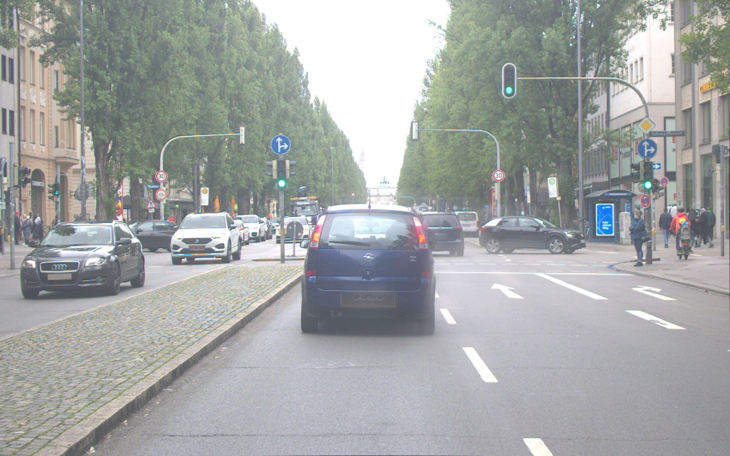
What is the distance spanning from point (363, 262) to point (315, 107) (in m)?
24.5

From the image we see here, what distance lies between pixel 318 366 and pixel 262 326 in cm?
451

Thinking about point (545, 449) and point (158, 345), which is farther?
point (158, 345)

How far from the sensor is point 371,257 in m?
15.4

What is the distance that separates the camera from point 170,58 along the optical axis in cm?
7674

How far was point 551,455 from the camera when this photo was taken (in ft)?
26.9

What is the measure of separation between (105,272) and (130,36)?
170 feet

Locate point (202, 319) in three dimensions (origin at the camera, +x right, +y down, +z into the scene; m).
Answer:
(-2.06, 1.21, 16.67)

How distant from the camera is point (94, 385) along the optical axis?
34.0 ft

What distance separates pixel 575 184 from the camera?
7347 cm

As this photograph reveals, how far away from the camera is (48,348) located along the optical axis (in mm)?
13294

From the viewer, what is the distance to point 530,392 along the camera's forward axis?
36.6ft

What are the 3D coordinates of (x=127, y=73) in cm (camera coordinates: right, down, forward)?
(-1338, -850, 7430)

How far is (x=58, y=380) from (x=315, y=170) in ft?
96.2

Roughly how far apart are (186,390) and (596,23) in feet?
213

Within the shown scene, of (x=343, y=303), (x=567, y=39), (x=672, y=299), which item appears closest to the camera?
(x=343, y=303)

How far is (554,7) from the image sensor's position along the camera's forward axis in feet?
240

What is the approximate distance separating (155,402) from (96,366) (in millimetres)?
1984

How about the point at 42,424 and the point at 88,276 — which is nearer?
the point at 42,424

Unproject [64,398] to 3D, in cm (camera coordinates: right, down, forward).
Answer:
(-221, 129, 964)

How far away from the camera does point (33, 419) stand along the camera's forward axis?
860 centimetres

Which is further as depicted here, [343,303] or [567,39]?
[567,39]

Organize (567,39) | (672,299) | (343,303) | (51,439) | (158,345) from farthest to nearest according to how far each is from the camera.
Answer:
(567,39) > (672,299) > (343,303) > (158,345) > (51,439)
